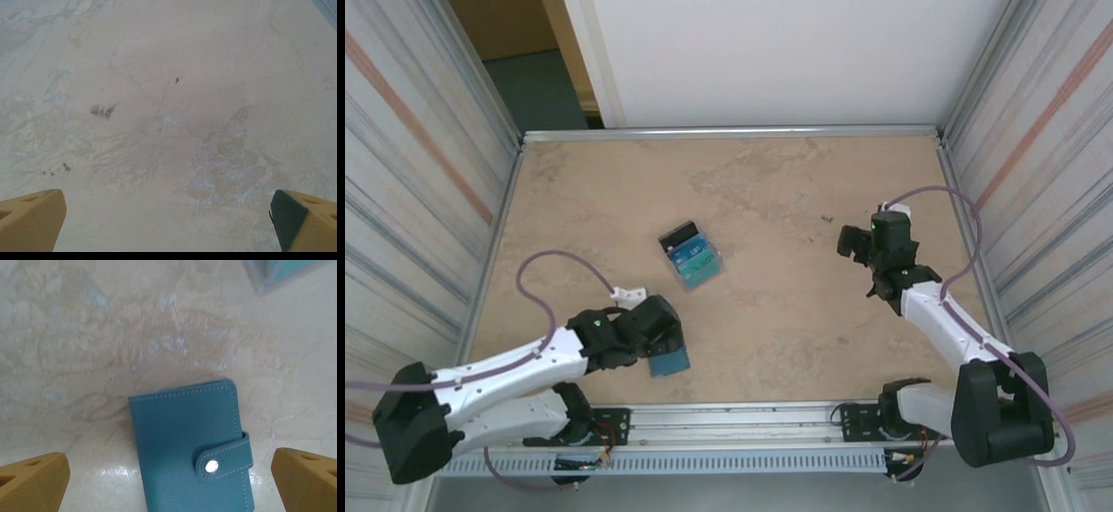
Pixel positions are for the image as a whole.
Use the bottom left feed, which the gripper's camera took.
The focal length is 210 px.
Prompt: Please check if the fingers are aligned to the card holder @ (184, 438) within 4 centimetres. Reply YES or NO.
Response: YES

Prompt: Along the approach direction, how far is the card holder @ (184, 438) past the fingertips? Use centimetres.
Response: Around 3.7 centimetres

